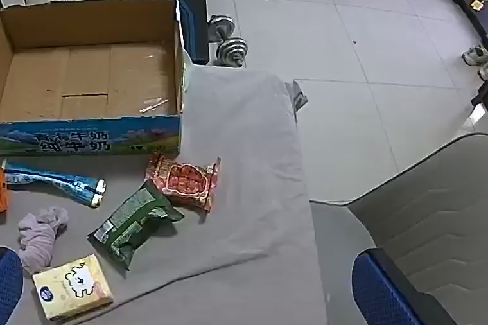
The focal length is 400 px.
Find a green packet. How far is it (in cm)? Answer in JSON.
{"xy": [138, 218], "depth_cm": 51.6}
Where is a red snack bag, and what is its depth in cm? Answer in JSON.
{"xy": [184, 183], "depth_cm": 56.9}
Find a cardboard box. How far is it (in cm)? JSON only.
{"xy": [88, 76], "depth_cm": 69.6}
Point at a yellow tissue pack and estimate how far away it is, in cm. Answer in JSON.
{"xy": [74, 288], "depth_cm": 46.1}
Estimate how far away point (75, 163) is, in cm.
60.6
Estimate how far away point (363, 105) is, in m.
1.63
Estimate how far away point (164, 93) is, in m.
0.68
